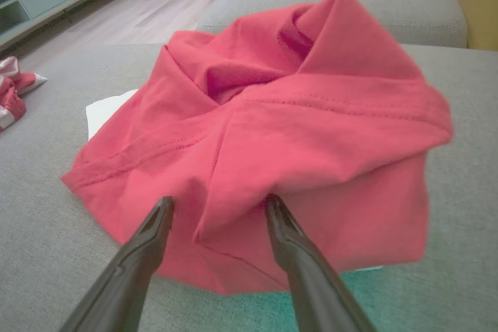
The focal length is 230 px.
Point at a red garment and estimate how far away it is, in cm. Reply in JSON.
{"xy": [286, 107], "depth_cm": 9.7}
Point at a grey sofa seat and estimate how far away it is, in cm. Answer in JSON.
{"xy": [425, 22], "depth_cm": 37.3}
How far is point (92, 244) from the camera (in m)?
0.173
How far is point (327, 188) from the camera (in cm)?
9.6
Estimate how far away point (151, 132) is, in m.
0.148
